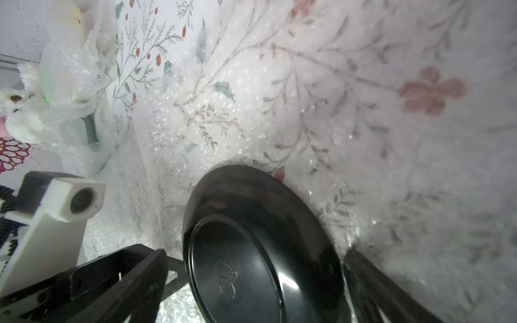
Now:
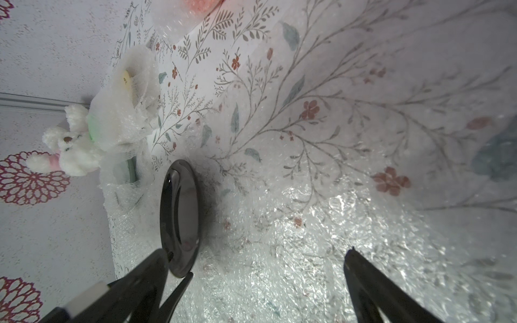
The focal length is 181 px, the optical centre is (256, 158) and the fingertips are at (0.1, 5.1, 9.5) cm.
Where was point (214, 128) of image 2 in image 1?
[176, 63]
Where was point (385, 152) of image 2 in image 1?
[424, 44]
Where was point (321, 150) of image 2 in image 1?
[317, 63]
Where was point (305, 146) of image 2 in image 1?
[294, 61]
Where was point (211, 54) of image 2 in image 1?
out of view
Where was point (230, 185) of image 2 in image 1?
[196, 137]
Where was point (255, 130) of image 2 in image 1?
[227, 53]
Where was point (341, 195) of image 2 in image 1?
[344, 127]
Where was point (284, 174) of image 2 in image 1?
[263, 110]
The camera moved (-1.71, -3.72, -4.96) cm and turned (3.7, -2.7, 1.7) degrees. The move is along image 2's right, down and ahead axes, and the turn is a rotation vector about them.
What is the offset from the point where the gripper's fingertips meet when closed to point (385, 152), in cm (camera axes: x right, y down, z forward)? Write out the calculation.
Match in image 1: (424, 44)
Lens distortion: small
Without the rotation = (424, 44) rotated by (-3.7, 2.7, -1.7) degrees = (430, 50)
Shift in y = 50 − 152 = -102 px
Pixels from centre = 50 − 158 = -108 px
Depth = (focal length × move down − pixels from centre × move ahead) ÷ shift = (181 × (-3.72) − (-108) × (-4.96)) ÷ (-102) = (-673.32 − 535.68) ÷ (-102) = -1209 ÷ (-102) = 11.9 cm
Right of the camera = (x − centre x) × depth ÷ focal length = (385 − 256) × 11.9 ÷ 181 = 8.5 cm
Down from the camera = (y − centre y) × depth ÷ focal length = (152 − 158) × 11.9 ÷ 181 = -0.4 cm
Offset = (right, down, depth) − fingertips = (8.5, -0.4, 11.9) − (0.1, 5.1, 9.5) = (8.4, -5.5, 2.4) cm
Between the fingers? no
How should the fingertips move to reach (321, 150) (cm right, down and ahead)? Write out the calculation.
Match in image 1: (317, 63)
Lens distortion: small
Without the rotation = (317, 63) rotated by (-3.7, 2.7, -1.7) degrees = (322, 74)
Shift in y = 74 − 150 = -76 px
Pixels from centre = 74 − 158 = -84 px
Depth = (focal length × move down − pixels from centre × move ahead) ÷ shift = (181 × (-3.72) − (-84) × (-4.96)) ÷ (-76) = (-673.32 − 416.64) ÷ (-76) = -1089.96 ÷ (-76) = 14.3 cm
Right of the camera = (x − centre x) × depth ÷ focal length = (321 − 256) × 14.3 ÷ 181 = 5.1 cm
Down from the camera = (y − centre y) × depth ÷ focal length = (150 − 158) × 14.3 ÷ 181 = -0.6 cm
Offset = (right, down, depth) − fingertips = (5.1, -0.6, 14.3) − (0.1, 5.1, 9.5) = (5.0, -5.7, 4.8) cm
Between the fingers? no
